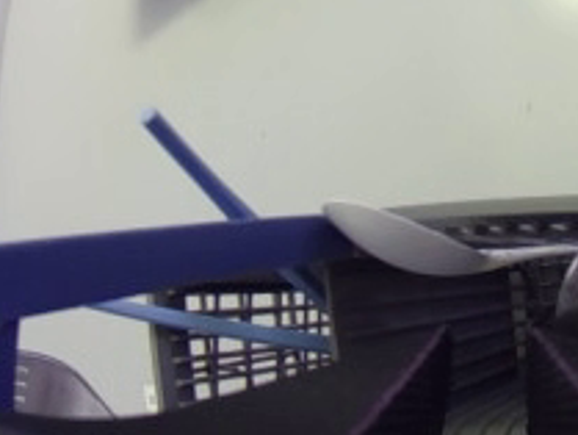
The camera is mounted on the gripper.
(1) Distance of the steel spoon near <410, 236> from the lens (inches)?
Solution: 5.0 inches
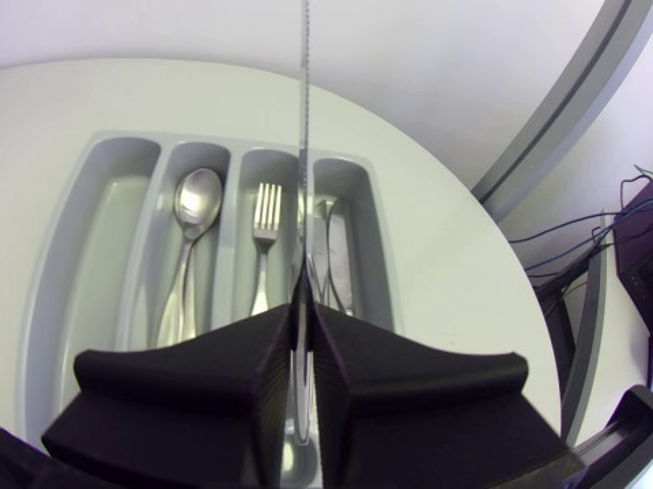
(2) Distance of the spoon near <193, 204> from the lens (inches)?
Solution: 10.3 inches
